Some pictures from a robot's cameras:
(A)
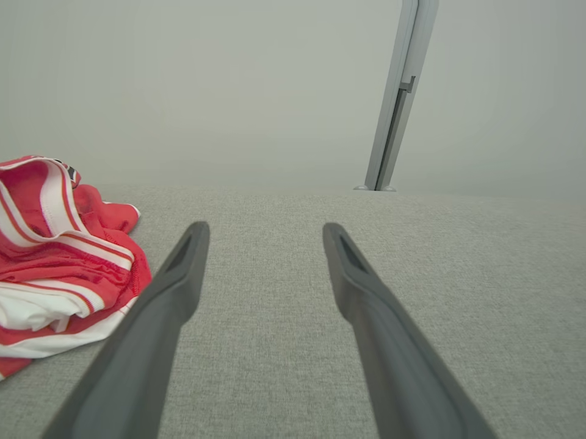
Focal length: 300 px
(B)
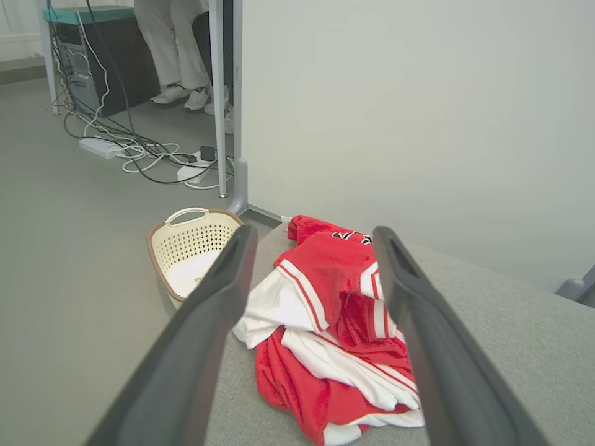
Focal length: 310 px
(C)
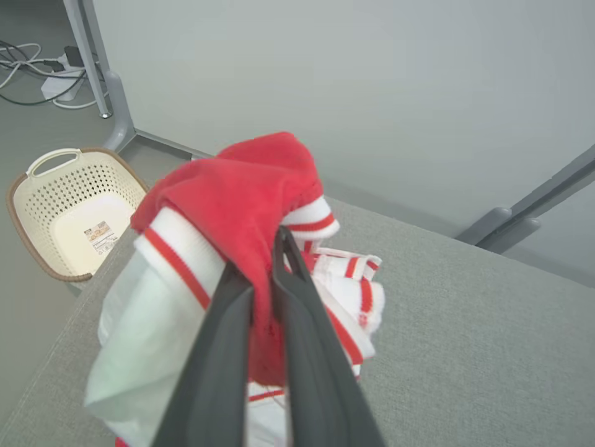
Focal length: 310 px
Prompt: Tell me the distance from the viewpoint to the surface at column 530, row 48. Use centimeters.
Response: about 45 cm

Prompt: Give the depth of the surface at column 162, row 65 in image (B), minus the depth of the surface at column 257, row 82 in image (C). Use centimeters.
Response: 135 cm

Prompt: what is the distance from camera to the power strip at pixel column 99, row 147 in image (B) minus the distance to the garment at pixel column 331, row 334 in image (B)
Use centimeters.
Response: about 118 cm

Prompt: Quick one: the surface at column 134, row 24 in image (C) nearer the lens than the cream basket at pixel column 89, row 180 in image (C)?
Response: yes

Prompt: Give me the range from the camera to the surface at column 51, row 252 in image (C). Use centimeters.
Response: about 59 cm

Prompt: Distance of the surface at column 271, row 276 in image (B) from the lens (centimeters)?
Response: about 40 cm

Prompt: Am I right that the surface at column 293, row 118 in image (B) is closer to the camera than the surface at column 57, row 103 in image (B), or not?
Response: yes

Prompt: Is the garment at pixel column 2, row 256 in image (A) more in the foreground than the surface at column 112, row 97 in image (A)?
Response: yes

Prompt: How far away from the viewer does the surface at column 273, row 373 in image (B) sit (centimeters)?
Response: about 29 cm

